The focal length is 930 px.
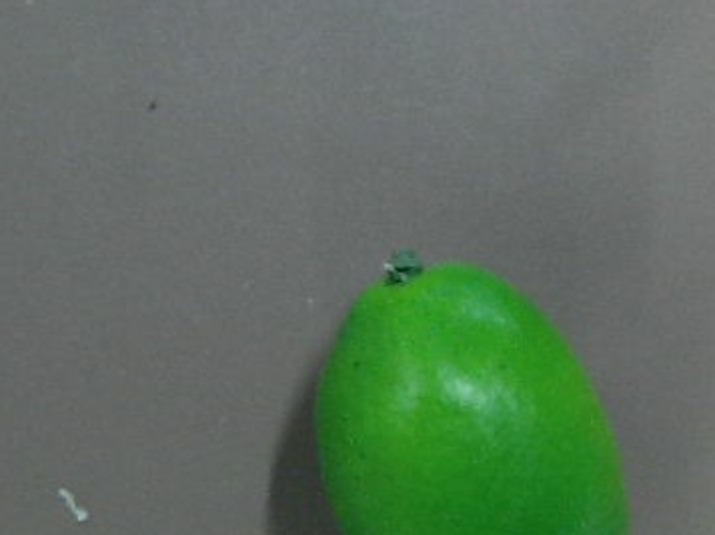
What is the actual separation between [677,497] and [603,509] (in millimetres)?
55

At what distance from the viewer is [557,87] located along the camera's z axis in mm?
199

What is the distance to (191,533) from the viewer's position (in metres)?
0.193

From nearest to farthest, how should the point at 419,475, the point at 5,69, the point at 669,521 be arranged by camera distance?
the point at 419,475 → the point at 5,69 → the point at 669,521

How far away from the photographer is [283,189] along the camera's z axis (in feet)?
0.632

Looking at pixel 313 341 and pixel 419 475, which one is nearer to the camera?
pixel 419 475

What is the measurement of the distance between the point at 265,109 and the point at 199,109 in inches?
0.54

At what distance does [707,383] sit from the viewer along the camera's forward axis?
20.5 centimetres

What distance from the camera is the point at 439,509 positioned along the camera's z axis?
153mm

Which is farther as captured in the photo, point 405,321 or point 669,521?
point 669,521

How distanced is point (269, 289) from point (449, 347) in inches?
1.98

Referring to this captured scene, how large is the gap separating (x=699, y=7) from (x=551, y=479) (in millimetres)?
111

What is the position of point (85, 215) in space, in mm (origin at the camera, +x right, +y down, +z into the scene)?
(-56, -11, 188)

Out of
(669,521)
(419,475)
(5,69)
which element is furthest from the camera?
(669,521)

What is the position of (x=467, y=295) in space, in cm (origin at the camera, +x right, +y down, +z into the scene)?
(1.9, 0.5, 16.3)

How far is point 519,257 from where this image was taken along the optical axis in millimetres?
199

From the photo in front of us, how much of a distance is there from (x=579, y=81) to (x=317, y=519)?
108 millimetres

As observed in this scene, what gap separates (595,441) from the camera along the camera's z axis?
0.160 m

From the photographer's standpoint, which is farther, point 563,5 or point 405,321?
point 563,5

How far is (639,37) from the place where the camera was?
0.200 metres

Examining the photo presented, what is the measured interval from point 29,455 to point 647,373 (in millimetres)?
131

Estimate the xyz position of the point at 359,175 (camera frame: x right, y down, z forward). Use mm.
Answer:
(0, -19, 194)

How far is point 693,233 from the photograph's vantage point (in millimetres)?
203
